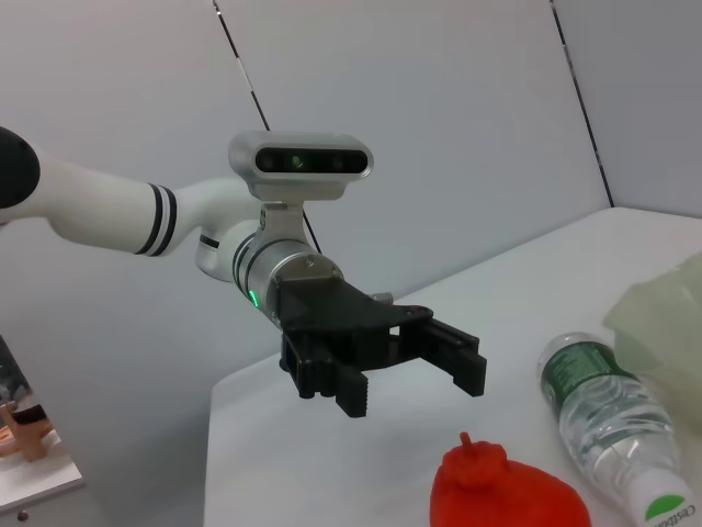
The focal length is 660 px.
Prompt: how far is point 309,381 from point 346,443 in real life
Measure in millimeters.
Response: 254

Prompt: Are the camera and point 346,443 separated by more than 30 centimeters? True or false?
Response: true

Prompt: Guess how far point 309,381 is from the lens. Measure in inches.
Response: 13.0

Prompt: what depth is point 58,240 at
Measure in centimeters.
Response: 77.5

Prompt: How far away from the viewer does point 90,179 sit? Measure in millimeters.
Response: 465

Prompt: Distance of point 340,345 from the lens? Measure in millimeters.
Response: 359

